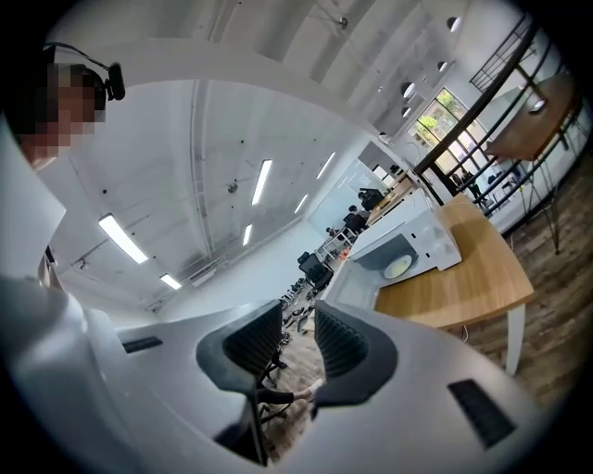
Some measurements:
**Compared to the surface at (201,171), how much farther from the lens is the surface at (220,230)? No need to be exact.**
7 ft

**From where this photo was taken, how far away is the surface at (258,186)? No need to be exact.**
9 ft

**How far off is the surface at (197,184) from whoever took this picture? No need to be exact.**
7 ft

